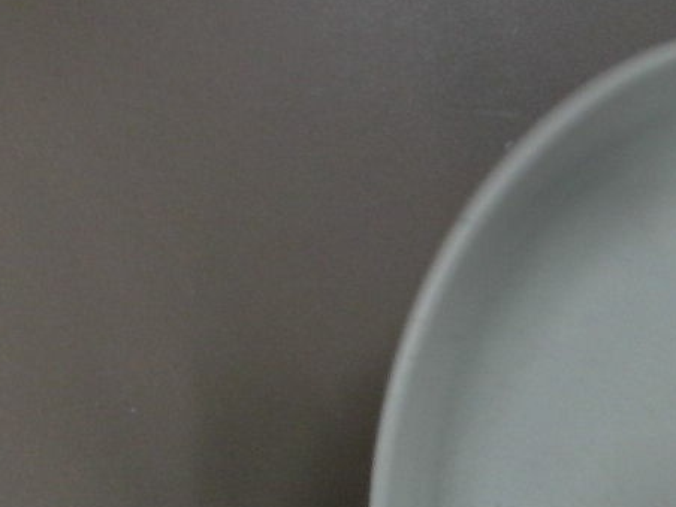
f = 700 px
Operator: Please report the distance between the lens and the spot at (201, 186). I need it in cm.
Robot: About 16.9 cm
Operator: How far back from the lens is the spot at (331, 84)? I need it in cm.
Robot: About 18.0 cm
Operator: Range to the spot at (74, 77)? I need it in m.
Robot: About 0.168 m
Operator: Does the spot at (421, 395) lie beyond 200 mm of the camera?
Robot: No
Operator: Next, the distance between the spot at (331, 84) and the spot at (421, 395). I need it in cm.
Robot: About 8.2 cm
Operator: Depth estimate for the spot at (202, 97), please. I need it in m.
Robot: About 0.173 m
